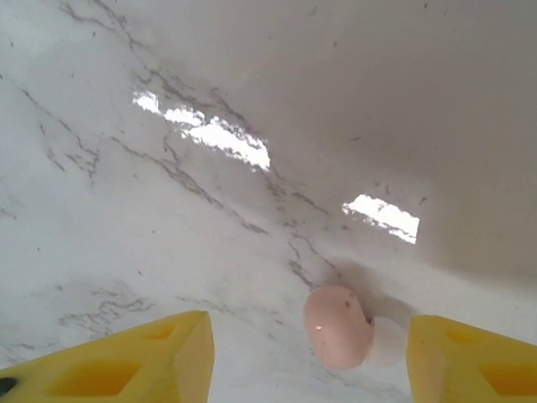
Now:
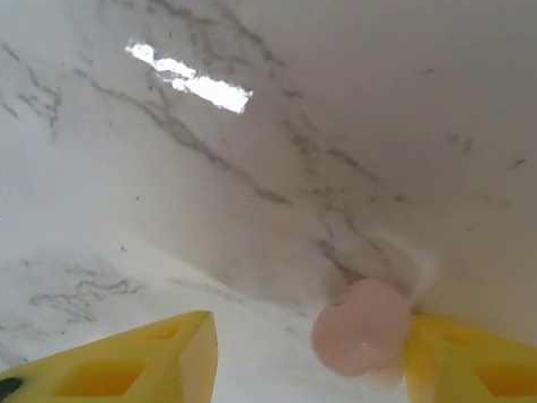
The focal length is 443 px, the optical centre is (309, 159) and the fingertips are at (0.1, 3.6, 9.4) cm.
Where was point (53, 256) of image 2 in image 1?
[82, 281]
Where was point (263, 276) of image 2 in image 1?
[248, 291]
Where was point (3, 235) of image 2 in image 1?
[43, 264]
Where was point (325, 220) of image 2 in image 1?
[293, 245]
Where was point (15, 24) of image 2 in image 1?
[69, 105]
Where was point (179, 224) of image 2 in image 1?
[185, 251]
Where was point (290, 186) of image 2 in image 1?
[267, 220]
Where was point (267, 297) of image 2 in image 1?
[253, 308]
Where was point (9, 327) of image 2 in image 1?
[38, 346]
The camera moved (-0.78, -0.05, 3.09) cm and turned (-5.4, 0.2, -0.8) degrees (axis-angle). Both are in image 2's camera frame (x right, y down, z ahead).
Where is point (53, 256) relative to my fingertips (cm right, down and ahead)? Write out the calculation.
In image 1: (82, 281)
Lens distortion: small
Corrected for the turn = (82, 281) rotated by (5.4, -0.2, 0.8) degrees = (83, 234)
Parallax in x = 83 - 53 = 30 px
Pixels from centre = 83 - 309 = -226 px
Depth = (focal length * move right - pixels from centre * move ahead) / parallax = (443 * (-0.78) - (-226) * 3.09) / 30 = (-345.54 - (-698.34)) / 30 = 352.8 / 30 = 11.8 cm
Right of the camera = (x - centre x) * depth / focal length = (53 - 309) * 11.8 / 443 = -6.8 cm
Down from the camera = (y - centre y) * depth / focal length = (256 - 159) * 11.8 / 443 = 2.6 cm
Offset = (right, down, depth) - fingertips = (-6.8, 2.6, 11.8) - (0.1, 3.6, 9.4) = (-6.9, -1.0, 2.4) cm
If I closed now, would that point be between the fingertips? no
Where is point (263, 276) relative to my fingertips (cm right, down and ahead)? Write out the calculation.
In image 1: (248, 291)
Lens distortion: small
Corrected for the turn = (248, 291) rotated by (5.4, -0.2, 0.8) degrees = (246, 246)
Parallax in y = 246 - 276 = -30 px
Pixels from centre = 246 - 159 = 87 px
Depth = (focal length * move down - pixels from centre * move ahead) / parallax = (443 * (-0.05) - 87 * 3.09) / (-30) = (-22.15 - 268.83) / (-30) = -290.98 / (-30) = 9.7 cm
Right of the camera = (x - centre x) * depth / focal length = (263 - 309) * 9.7 / 443 = -1.0 cm
Down from the camera = (y - centre y) * depth / focal length = (276 - 159) * 9.7 / 443 = 2.6 cm
Offset = (right, down, depth) - fingertips = (-1.0, 2.6, 9.7) - (0.1, 3.6, 9.4) = (-1.1, -1.0, 0.3) cm
If I closed now, would that point be between the fingertips? maybe
